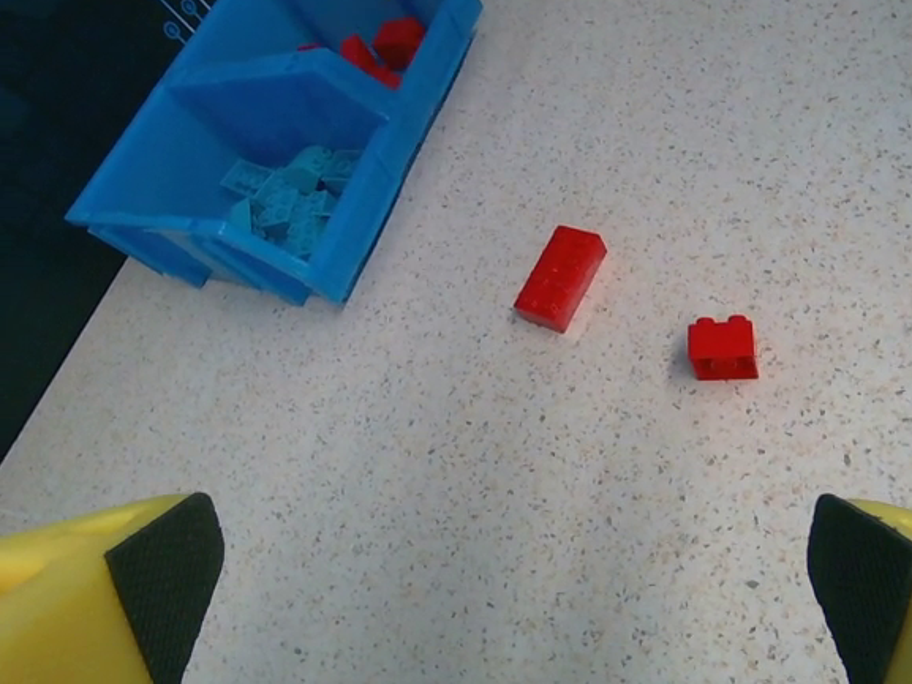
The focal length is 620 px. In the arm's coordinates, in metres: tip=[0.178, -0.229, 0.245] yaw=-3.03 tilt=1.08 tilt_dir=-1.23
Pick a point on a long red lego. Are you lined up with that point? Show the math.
Long red lego: pixel (558, 281)
Where the gripper would land if it went straight down: (717, 634)
Gap right in the image ~ -0.060 m
Gap up in the image ~ 0.192 m
Image right, in the arm's axes = (cos(yaw), sin(yaw)) = (cos(-3.03), sin(-3.03)) = (-0.994, -0.111)
Image up, in the arm's axes = (-sin(yaw), cos(yaw)) = (0.111, -0.994)
Move = gap right * image right + gap up * image up = -0.060 * (-0.994, -0.111) + 0.192 * (0.111, -0.994) = (0.081, -0.184) m
Target = tip + move = (0.178, -0.229) + (0.081, -0.184) = (0.259, -0.413) m
Length of the move = sqrt(0.081**2 + (-0.184)**2) = 0.201 m
Lined up (within 0.02 m)? 0.201 >= 0.02, so no
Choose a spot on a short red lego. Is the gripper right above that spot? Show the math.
Short red lego: pixel (719, 348)
Where the gripper would land if it went straight down: (717, 634)
Gap right in the image ~ 0.026 m
Gap up in the image ~ 0.124 m
Image right, in the arm's axes = (cos(yaw), sin(yaw)) = (cos(-3.03), sin(-3.03)) = (-0.994, -0.111)
Image up, in the arm's axes = (-sin(yaw), cos(yaw)) = (0.111, -0.994)
Move = gap right * image right + gap up * image up = 0.026 * (-0.994, -0.111) + 0.124 * (0.111, -0.994) = (-0.012, -0.126) m
Target = tip + move = (0.178, -0.229) + (-0.012, -0.126) = (0.166, -0.355) m
Length of the move = sqrt((-0.012)**2 + (-0.126)**2) = 0.127 m
Lined up (within 0.02 m)? 0.127 >= 0.02, so no
